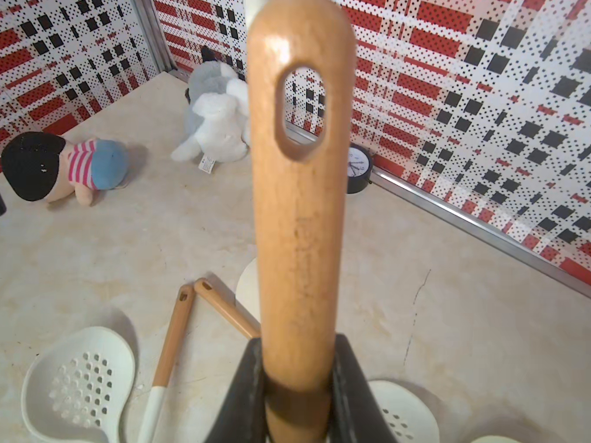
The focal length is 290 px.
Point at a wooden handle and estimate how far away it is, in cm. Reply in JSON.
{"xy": [302, 31], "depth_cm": 5.6}
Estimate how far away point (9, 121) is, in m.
0.589
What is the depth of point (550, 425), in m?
0.360
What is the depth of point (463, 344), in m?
0.410
